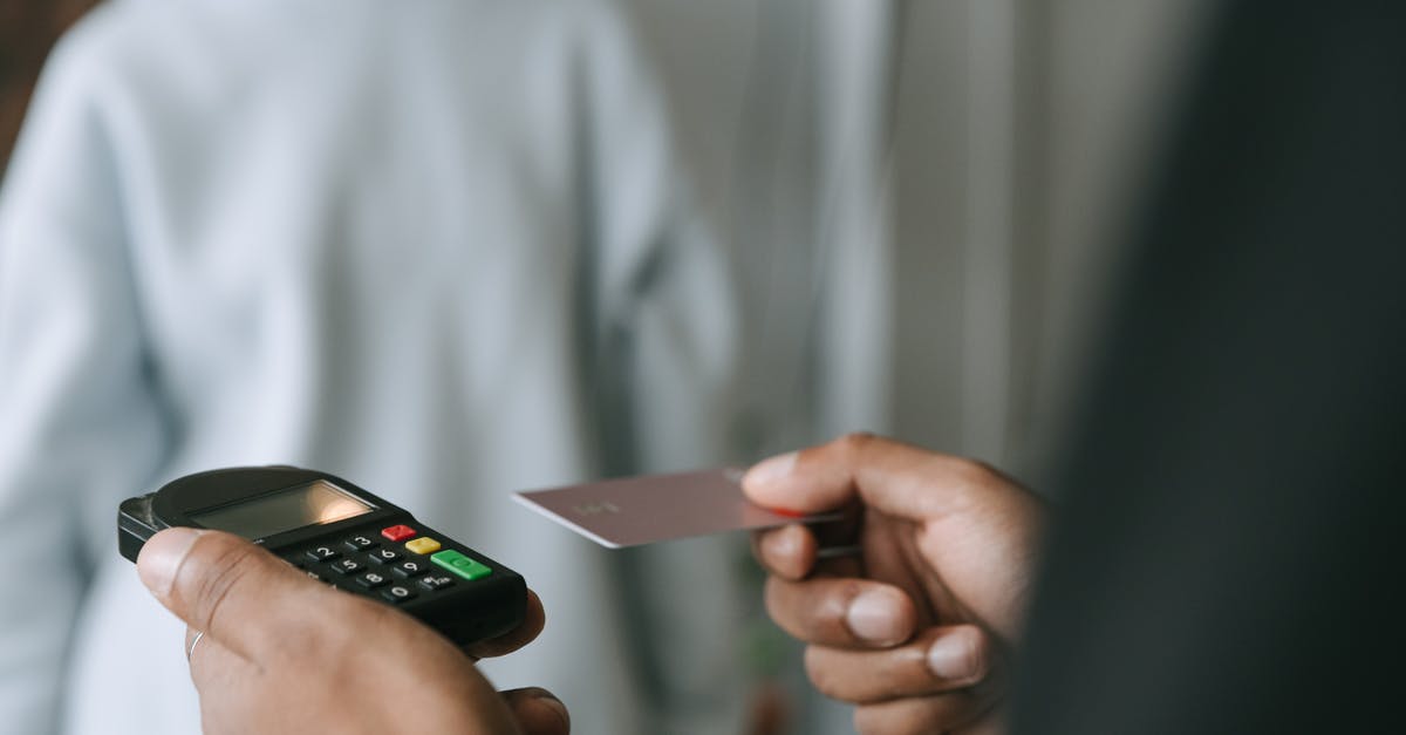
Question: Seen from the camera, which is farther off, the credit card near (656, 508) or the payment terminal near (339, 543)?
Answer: the credit card

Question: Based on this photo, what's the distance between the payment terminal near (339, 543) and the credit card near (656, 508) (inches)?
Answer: 4.2 in

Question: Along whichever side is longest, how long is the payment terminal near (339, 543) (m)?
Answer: 0.101 m

